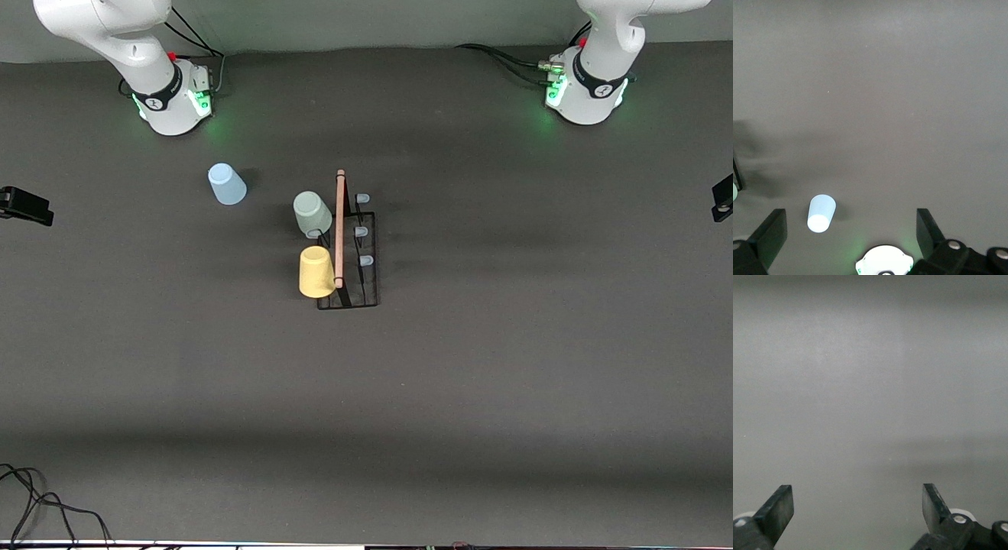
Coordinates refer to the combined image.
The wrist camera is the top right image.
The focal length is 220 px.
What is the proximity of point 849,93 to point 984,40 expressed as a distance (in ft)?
1.137

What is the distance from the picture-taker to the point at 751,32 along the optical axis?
493mm

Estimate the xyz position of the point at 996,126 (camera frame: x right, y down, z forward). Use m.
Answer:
(0.339, -0.029, 0.608)

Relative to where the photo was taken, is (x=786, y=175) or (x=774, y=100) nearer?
(x=774, y=100)

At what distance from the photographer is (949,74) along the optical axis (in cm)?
55.5

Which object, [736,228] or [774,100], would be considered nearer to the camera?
[774,100]

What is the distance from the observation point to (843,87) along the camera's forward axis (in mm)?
548

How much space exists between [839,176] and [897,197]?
18.3 centimetres

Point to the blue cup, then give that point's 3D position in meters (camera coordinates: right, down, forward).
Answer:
(820, 212), at (-0.131, 0.198, 0.576)

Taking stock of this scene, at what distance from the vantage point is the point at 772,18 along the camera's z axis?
48.7 cm

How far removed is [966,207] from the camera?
27.09 inches

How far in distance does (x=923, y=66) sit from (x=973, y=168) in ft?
1.068

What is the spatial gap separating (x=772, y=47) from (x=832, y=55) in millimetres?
139

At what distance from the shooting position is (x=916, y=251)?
73.3cm

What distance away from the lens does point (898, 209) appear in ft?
2.213

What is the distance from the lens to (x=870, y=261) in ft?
2.200

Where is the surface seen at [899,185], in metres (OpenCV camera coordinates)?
(0.083, 0.139, 0.648)
